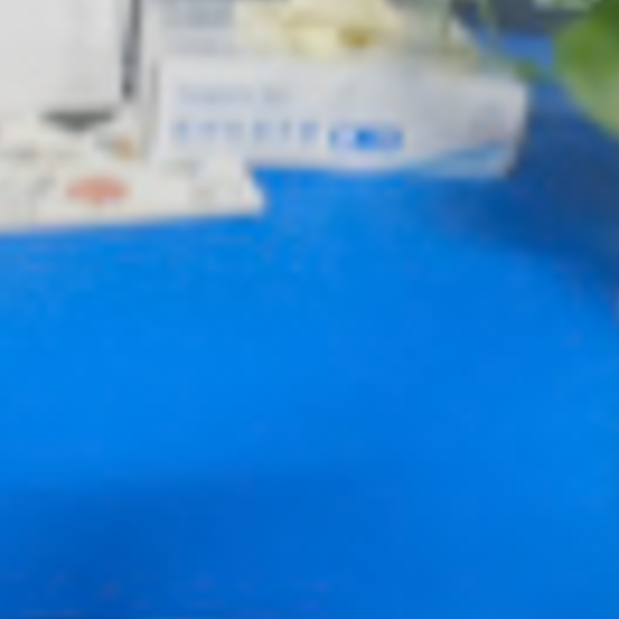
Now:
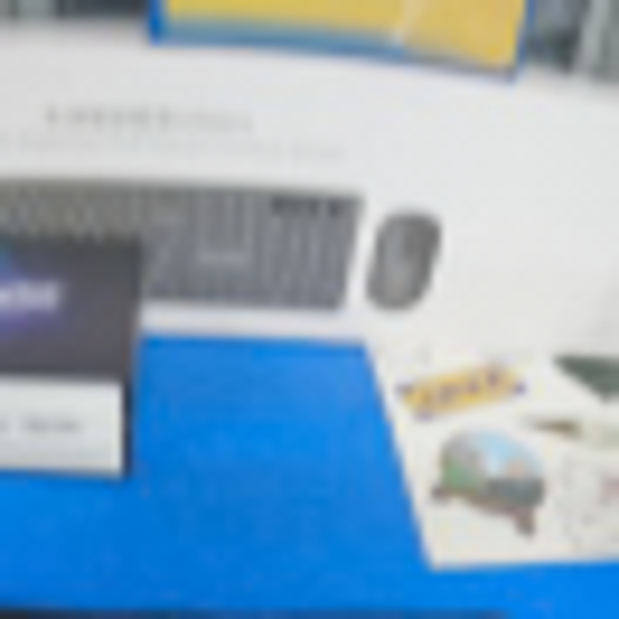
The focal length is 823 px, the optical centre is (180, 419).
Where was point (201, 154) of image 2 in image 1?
out of view
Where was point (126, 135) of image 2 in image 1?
out of view
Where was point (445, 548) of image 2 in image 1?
out of view
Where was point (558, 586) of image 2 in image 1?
out of view
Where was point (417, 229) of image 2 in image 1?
out of view
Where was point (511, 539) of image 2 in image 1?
out of view
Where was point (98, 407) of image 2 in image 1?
out of view
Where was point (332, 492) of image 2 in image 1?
out of view
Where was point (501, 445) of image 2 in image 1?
out of view
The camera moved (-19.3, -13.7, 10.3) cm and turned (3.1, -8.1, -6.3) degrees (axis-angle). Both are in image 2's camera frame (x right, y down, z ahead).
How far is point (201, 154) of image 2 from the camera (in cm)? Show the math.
Same point in image 1: out of view, so can't triangulate
Depth by eye ≈ 33.2 cm
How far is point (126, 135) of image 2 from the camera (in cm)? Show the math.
Same point in image 1: out of view, so can't triangulate
Depth by eye ≈ 32.7 cm
